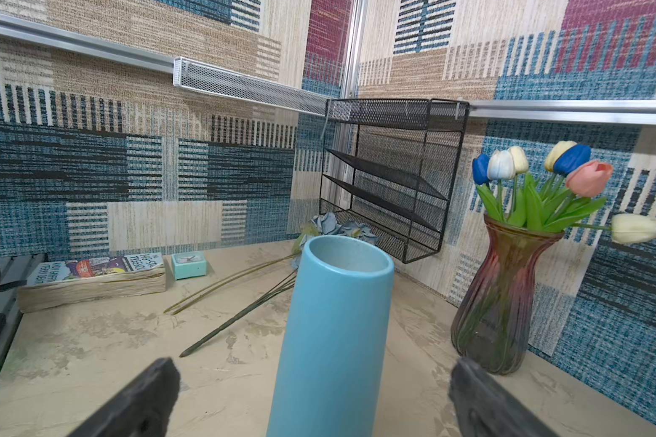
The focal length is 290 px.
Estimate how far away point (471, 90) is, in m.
0.594
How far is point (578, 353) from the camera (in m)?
0.477
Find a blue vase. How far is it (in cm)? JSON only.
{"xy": [334, 338], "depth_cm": 20.2}
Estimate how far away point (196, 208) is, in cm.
74.2
